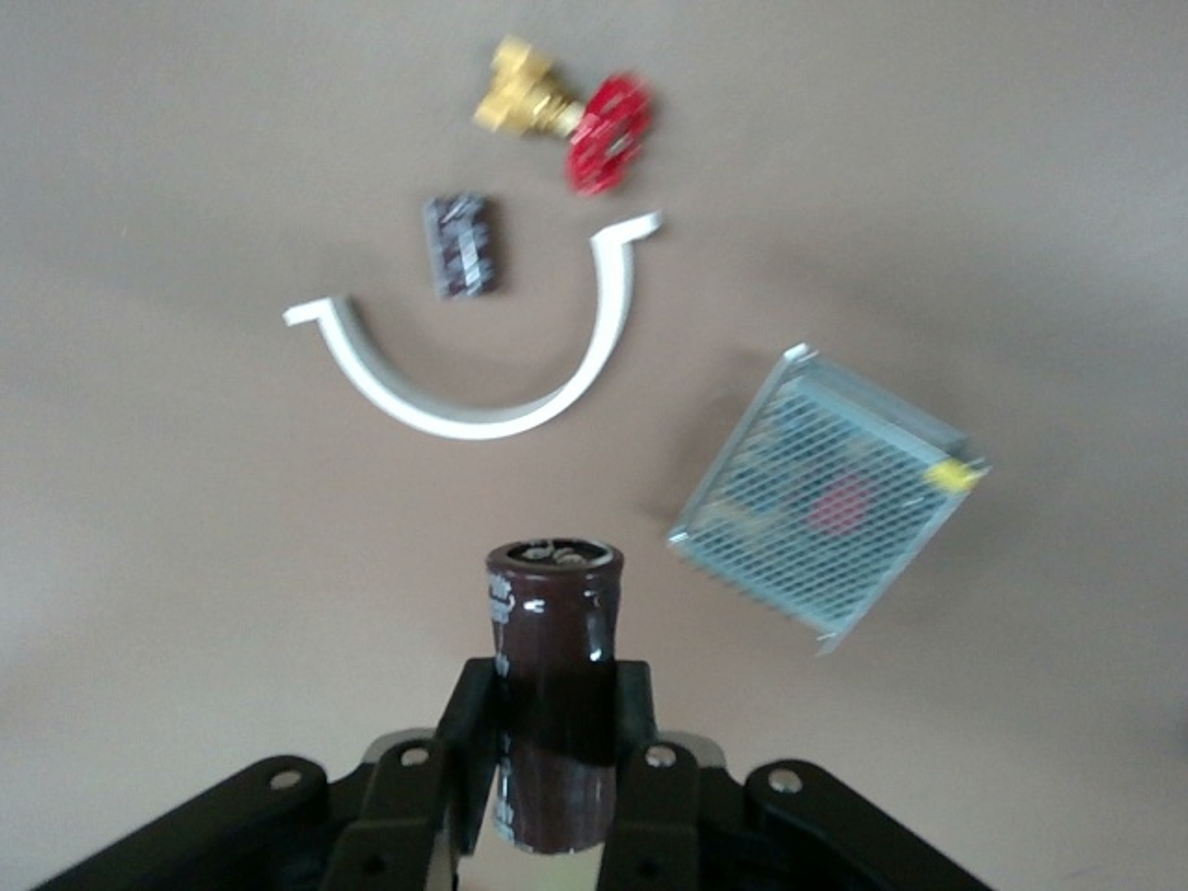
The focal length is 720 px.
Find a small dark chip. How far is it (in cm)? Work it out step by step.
Pixel: (461, 245)
Endpoints: (453, 195), (466, 296)
Span in pixels = √((466 − 453)² + (296 − 195)²) = 102 px
True span ≈ 4.8 cm
Depth = focal length × true span ÷ span in pixels = 720 × 4.8 ÷ 102 = 33.9 cm
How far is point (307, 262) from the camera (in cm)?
38.9
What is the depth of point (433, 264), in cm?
37.7
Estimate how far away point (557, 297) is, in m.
0.373
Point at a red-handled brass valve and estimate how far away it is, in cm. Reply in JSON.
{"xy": [602, 134], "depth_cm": 29.8}
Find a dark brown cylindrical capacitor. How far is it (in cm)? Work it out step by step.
Pixel: (554, 650)
Endpoints: (555, 539), (555, 852)
Span in pixels = 852 − 539 = 313 px
True span ≈ 6.6 cm
Depth = focal length × true span ÷ span in pixels = 720 × 6.6 ÷ 313 = 15.2 cm
